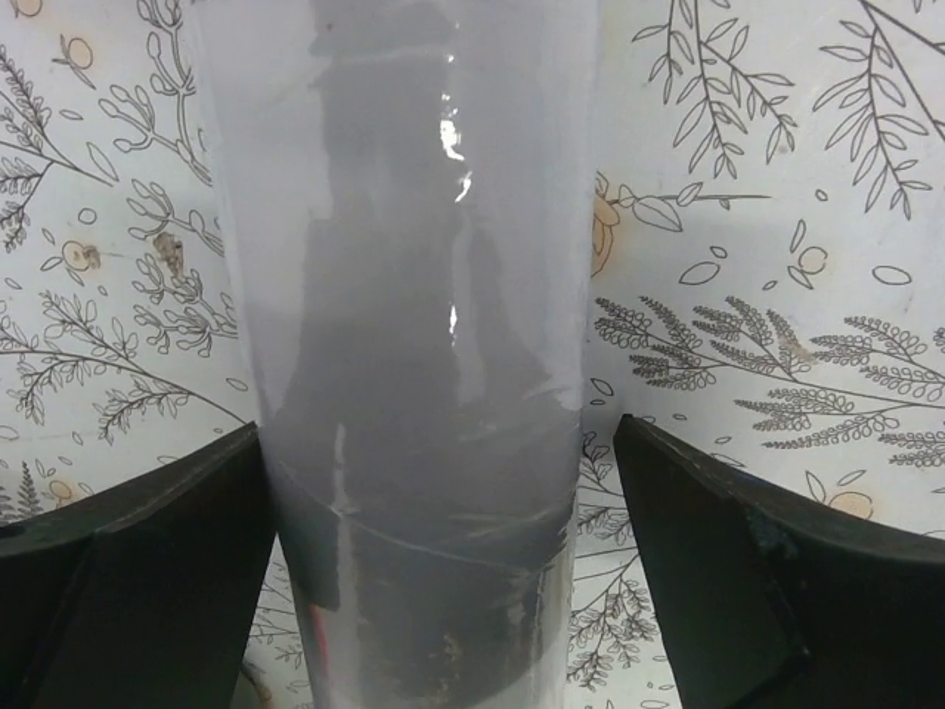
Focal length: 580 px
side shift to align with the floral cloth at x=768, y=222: right 68 mm
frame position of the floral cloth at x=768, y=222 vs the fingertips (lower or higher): higher
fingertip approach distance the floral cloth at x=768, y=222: 22 mm
